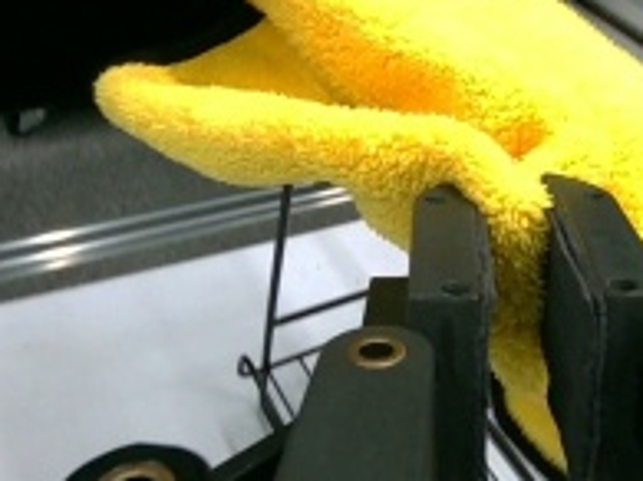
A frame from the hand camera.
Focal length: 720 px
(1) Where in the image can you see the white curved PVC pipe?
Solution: I can't see the white curved PVC pipe here.
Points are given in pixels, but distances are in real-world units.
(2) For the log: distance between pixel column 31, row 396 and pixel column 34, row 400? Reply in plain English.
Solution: A straight line from pixel column 31, row 396 to pixel column 34, row 400 would be 0.3cm long.
